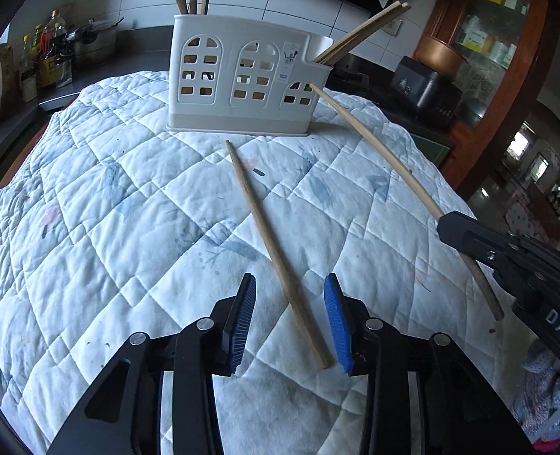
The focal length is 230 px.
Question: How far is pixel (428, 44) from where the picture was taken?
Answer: 57 centimetres from the camera.

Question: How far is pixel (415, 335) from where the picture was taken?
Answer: 15 centimetres from the camera.

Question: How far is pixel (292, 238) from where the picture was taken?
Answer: 18 centimetres from the camera.

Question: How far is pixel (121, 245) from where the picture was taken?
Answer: 14 centimetres from the camera.

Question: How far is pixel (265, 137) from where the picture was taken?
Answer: 27 centimetres from the camera.

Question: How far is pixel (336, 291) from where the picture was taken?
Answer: 10 centimetres from the camera.

